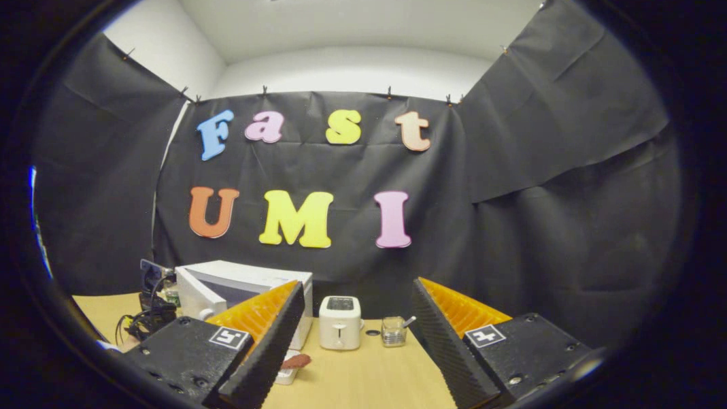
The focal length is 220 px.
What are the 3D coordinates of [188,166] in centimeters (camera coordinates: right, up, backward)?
(-97.4, 23.2, -91.2)

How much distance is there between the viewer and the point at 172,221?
2.742 feet

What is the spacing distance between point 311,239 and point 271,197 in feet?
1.040

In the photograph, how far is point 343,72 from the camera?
67.20 inches

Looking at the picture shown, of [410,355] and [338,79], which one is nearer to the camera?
[410,355]

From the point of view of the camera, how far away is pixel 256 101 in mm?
1085

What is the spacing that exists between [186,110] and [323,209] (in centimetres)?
114.8

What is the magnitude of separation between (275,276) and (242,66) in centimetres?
256.8

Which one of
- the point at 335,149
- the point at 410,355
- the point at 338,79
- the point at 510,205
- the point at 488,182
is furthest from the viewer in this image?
the point at 338,79

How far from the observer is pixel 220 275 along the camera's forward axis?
55.8 centimetres

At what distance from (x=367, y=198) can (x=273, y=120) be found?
2.419ft

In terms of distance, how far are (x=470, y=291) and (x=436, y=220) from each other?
454 millimetres

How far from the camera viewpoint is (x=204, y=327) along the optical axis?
62 millimetres

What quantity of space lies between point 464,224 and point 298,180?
34.65 inches

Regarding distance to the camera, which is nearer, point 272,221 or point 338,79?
point 272,221

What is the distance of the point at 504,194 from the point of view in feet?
2.601

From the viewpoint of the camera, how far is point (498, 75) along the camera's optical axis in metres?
0.774

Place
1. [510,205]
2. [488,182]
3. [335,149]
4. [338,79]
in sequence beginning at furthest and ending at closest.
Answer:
[338,79]
[335,149]
[488,182]
[510,205]

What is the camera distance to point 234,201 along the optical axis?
3.219ft

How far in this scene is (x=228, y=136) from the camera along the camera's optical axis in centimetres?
101.0

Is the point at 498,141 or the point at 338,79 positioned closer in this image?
the point at 498,141

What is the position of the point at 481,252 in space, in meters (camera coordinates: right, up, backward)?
(0.565, -0.265, -0.919)

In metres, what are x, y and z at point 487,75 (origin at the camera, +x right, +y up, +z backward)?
(0.710, 0.796, -0.860)
